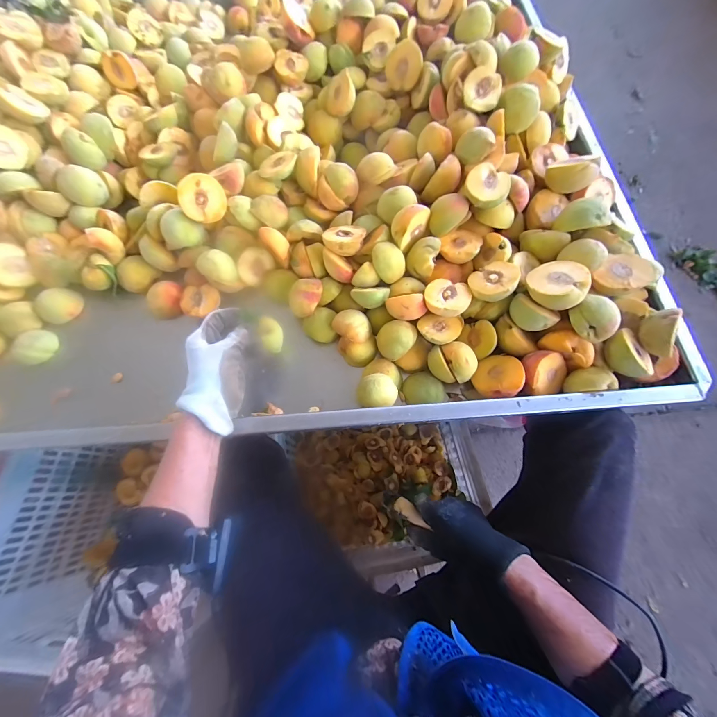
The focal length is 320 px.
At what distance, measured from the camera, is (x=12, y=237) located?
525mm

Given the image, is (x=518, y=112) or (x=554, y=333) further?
(x=518, y=112)

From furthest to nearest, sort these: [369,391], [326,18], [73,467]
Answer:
[73,467]
[326,18]
[369,391]

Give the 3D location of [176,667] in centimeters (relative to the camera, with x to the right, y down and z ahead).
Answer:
(-13.6, 23.0, 23.7)

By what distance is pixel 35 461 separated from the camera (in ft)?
1.912

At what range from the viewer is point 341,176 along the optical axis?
0.479m

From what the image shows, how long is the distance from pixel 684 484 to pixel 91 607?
45.06 inches

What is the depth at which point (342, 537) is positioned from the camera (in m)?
0.620

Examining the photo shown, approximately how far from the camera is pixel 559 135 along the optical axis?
55.3 cm

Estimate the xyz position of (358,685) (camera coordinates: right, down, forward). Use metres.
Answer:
(0.000, 0.306, 0.298)

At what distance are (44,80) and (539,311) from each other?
37.49 inches

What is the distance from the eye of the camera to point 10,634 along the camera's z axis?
0.553 metres

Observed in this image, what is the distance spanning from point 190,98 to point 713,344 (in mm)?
1480

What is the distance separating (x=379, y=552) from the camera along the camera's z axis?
58.7cm

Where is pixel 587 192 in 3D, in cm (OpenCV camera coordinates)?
(34.5, -24.9, 47.9)

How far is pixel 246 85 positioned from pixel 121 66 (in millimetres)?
292

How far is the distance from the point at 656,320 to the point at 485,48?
1.589 ft

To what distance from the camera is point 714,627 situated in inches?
26.25

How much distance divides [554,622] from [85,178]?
88.8cm

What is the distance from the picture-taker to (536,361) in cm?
41.3

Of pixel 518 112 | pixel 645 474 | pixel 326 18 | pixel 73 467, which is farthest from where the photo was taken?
pixel 645 474

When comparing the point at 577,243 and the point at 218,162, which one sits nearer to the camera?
the point at 577,243
